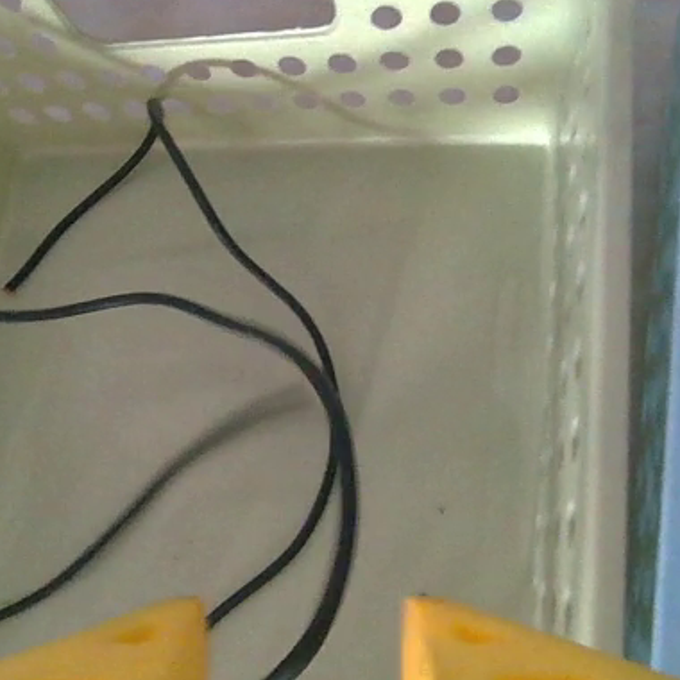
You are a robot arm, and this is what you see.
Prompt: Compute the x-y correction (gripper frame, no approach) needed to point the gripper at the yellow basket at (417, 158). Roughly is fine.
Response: 37 mm right, 35 mm up

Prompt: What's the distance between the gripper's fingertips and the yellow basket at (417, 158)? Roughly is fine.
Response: 167 mm

